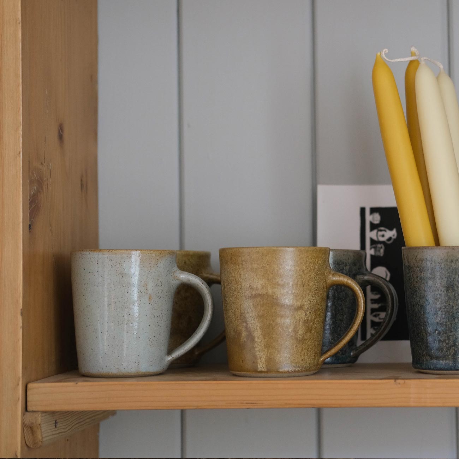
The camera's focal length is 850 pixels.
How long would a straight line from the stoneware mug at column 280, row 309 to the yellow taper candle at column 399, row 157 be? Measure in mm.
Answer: about 148 millimetres
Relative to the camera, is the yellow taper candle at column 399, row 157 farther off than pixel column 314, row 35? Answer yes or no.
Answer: no
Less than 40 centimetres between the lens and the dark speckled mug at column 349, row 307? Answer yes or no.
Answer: no
